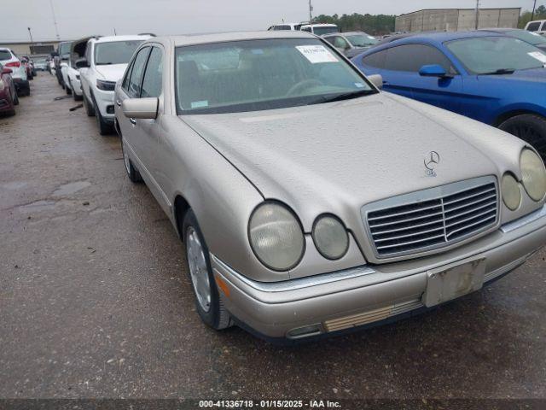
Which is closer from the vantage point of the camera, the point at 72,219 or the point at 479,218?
the point at 479,218

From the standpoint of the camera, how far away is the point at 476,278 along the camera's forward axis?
208 cm

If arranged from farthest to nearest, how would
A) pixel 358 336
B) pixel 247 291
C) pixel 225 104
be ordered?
1. pixel 225 104
2. pixel 358 336
3. pixel 247 291

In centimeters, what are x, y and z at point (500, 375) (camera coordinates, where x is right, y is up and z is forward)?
(108, -81, 217)

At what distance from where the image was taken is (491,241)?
2125mm

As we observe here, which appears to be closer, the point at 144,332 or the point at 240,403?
the point at 240,403

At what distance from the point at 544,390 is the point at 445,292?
0.66 m

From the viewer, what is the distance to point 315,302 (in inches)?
71.2

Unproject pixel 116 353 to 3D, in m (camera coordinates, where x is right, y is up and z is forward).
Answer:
(-0.84, -0.79, 2.43)

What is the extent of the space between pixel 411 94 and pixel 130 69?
321cm

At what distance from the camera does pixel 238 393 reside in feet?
7.02

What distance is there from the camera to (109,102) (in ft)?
24.5

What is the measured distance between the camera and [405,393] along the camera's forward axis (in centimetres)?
209

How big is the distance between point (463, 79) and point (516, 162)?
2.79m

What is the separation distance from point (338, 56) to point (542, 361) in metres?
2.59

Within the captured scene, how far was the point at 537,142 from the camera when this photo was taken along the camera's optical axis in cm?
415

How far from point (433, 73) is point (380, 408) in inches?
151

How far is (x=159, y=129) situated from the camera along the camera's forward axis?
2988 millimetres

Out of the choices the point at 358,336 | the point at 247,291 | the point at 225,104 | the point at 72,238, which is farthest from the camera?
the point at 72,238

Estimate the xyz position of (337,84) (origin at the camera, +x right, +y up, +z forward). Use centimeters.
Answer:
(48, 89, 337)

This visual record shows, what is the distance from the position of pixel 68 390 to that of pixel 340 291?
1413mm

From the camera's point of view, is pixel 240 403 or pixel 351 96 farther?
pixel 351 96

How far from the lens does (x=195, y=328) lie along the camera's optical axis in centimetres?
261
